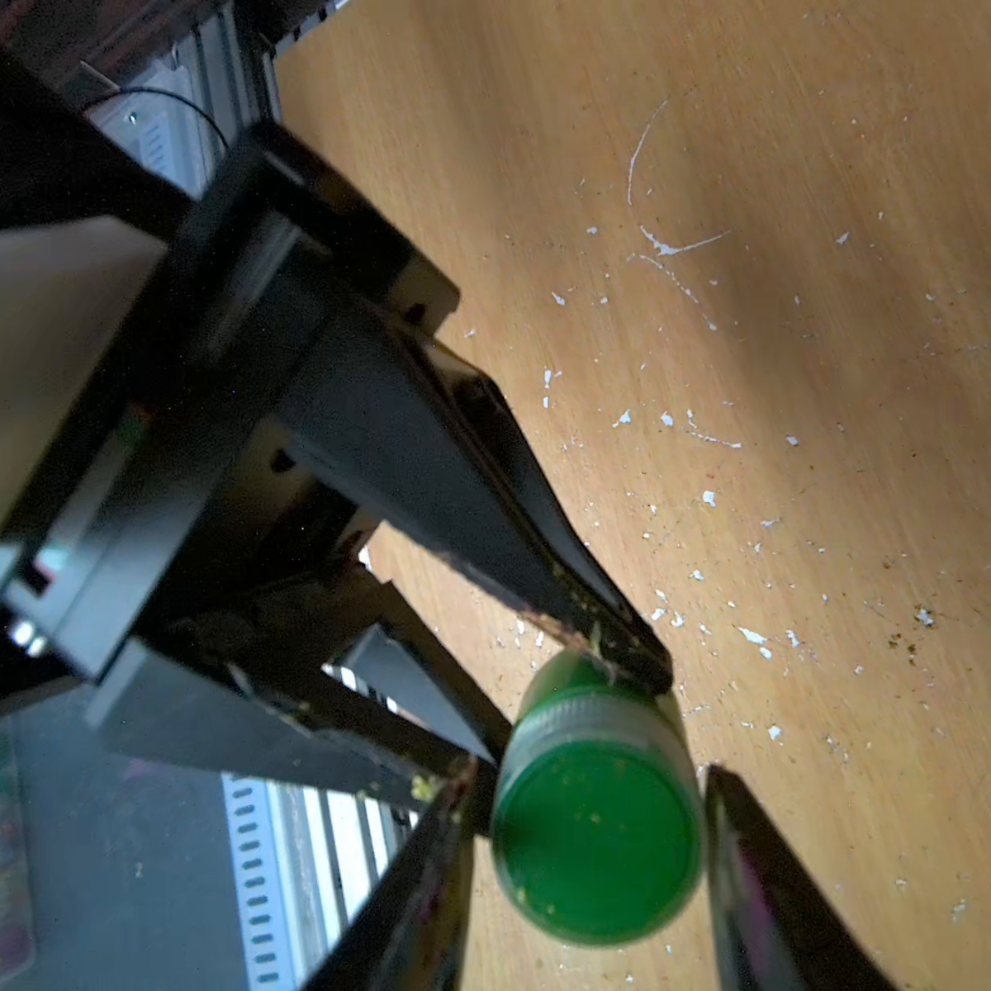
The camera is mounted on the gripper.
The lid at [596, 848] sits 0.5 inches from the gripper's fingertips.
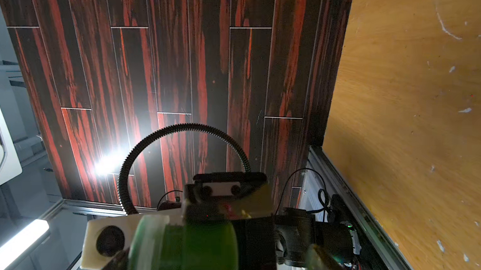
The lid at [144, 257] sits 1.3 inches from the gripper's fingertips.
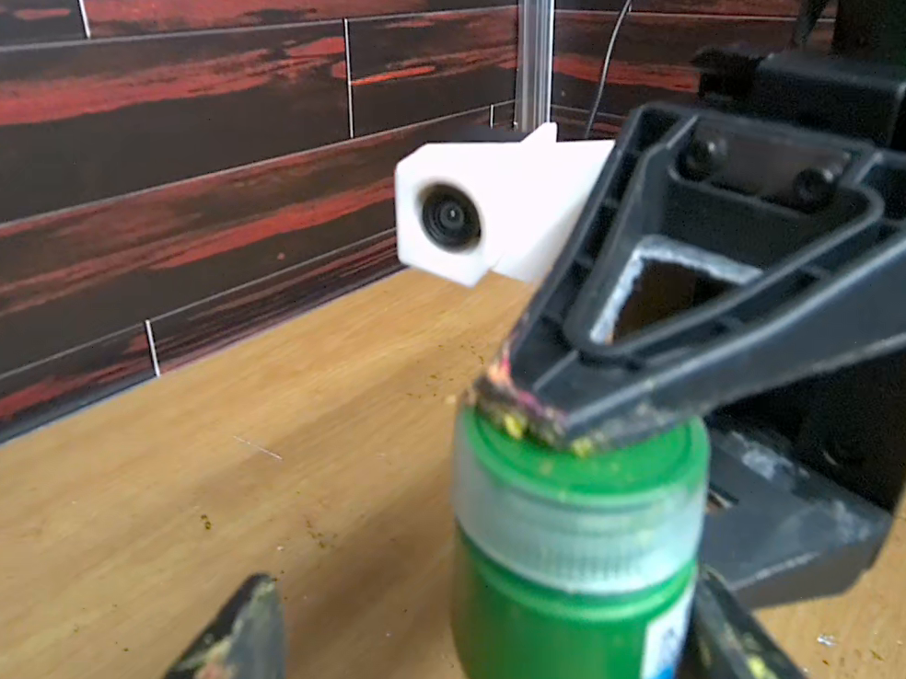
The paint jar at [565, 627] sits 0.9 inches from the gripper's fingertips.
